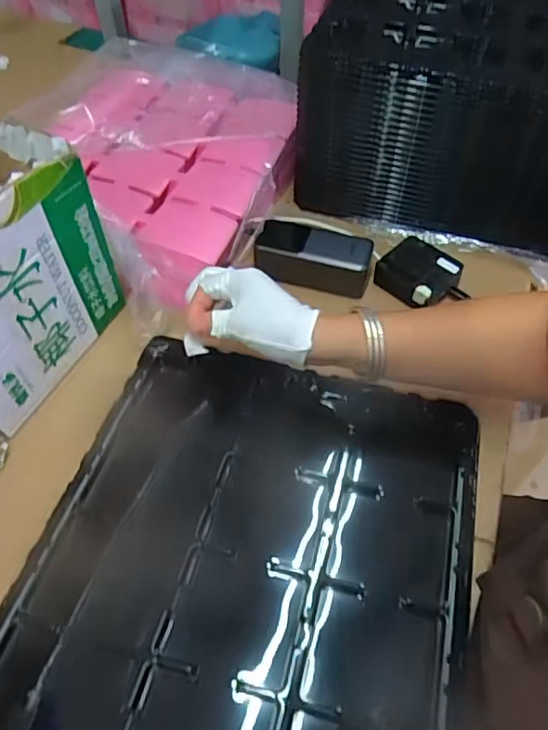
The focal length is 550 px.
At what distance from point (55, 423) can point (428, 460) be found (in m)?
0.343

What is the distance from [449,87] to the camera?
525mm

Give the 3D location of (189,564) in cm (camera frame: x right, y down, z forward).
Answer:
(-6.5, 15.5, 45.6)

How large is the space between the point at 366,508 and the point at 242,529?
4.17 inches

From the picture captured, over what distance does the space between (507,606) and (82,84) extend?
77.5 cm

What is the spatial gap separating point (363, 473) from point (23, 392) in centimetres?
31.4

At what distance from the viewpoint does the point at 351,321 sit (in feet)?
1.525

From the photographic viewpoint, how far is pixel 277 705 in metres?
0.405

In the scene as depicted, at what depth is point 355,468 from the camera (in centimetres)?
50.1

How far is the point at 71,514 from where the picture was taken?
18.86 inches

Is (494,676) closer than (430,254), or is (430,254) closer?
(494,676)

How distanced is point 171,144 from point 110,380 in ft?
1.026

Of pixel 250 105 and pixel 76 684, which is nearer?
pixel 76 684

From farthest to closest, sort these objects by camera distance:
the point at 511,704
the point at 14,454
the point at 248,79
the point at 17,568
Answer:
1. the point at 248,79
2. the point at 14,454
3. the point at 17,568
4. the point at 511,704

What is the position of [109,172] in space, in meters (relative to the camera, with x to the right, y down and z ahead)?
(-0.193, -0.228, 0.645)

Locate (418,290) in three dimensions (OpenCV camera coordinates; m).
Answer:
(0.158, -0.082, 0.586)

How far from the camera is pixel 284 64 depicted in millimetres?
860

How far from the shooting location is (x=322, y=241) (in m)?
0.618

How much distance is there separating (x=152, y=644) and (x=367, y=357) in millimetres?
267

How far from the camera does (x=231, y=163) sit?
0.657 metres

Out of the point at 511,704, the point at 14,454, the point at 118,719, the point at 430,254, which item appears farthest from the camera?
the point at 430,254

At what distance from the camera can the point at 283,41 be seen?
844mm
